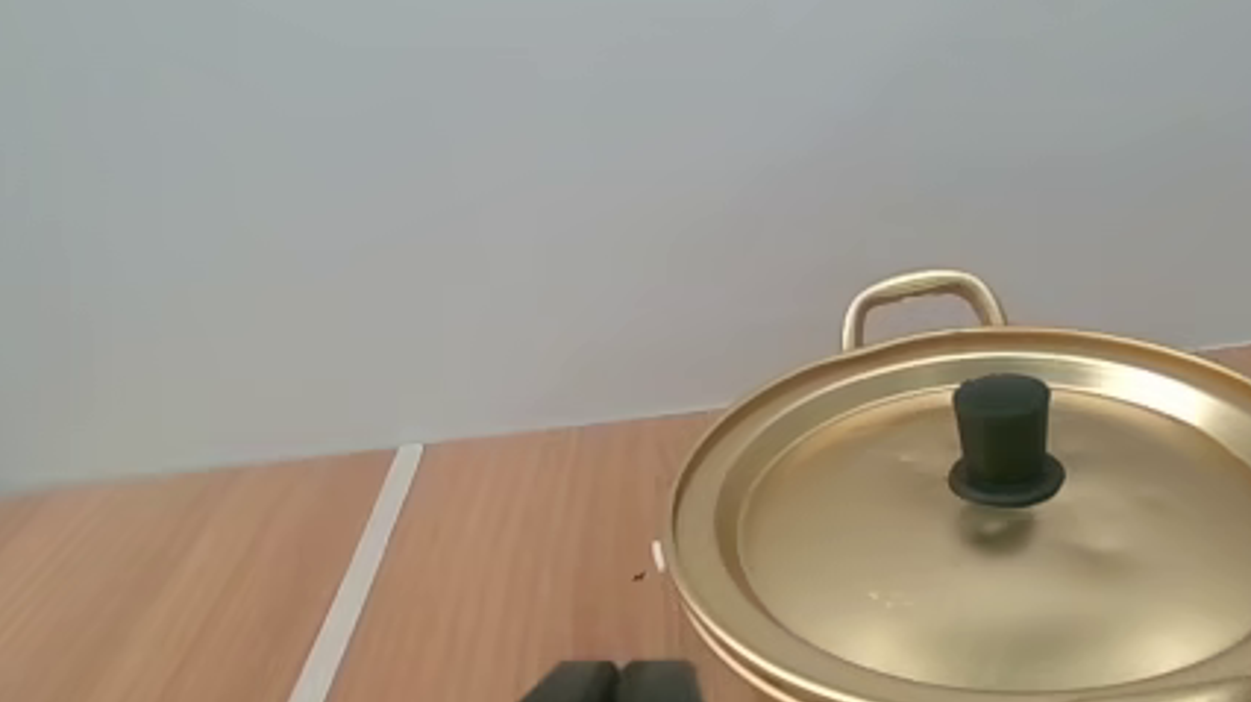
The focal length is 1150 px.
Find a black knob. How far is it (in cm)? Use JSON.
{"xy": [1002, 433], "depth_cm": 26.8}
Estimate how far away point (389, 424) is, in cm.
50.0
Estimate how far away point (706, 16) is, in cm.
41.5
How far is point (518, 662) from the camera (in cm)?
36.5
